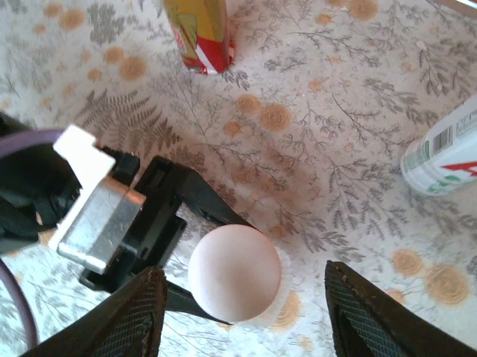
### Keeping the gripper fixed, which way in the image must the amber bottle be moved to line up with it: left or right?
Right.

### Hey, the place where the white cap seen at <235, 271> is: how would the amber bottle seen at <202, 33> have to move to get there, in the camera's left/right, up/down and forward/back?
39 millimeters to the right, 200 millimeters down and 195 millimeters back.

